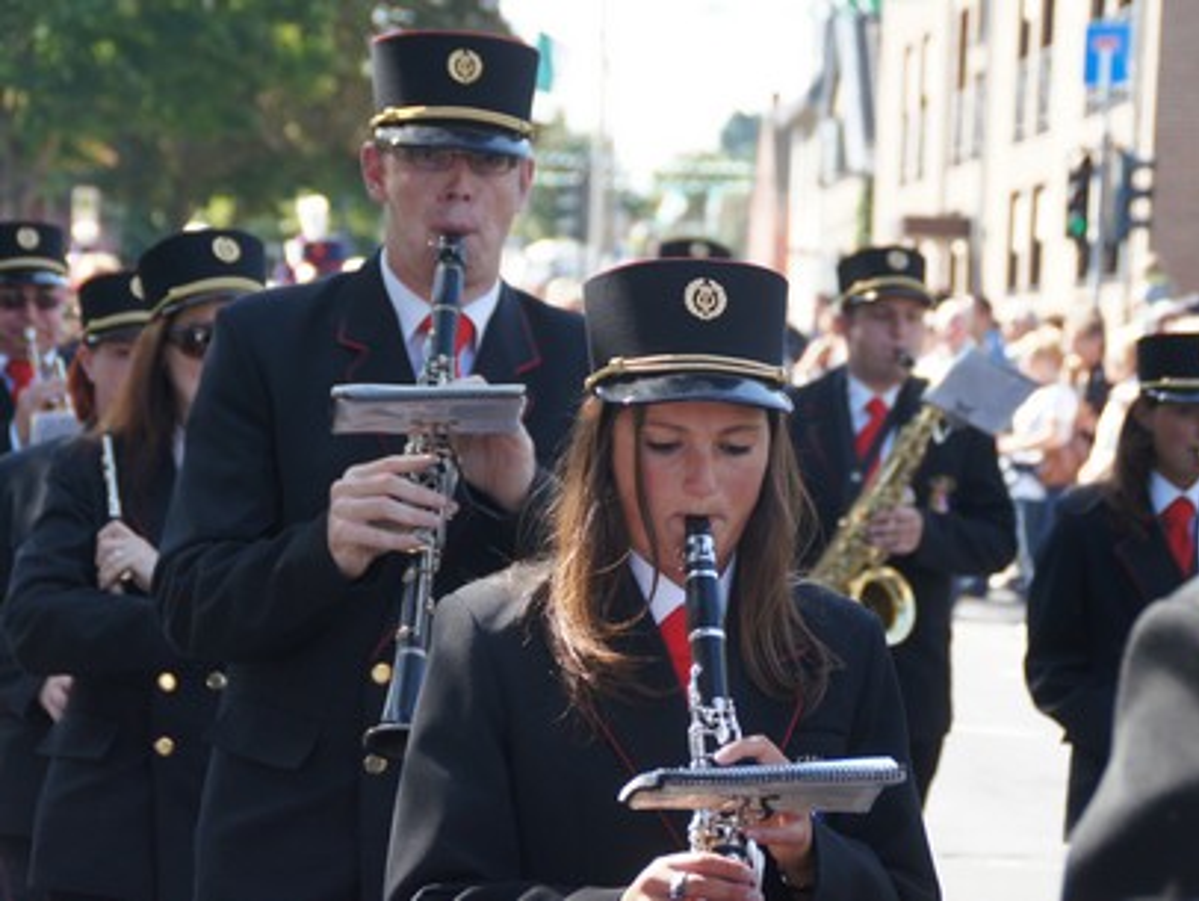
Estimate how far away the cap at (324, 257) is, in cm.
1850.0
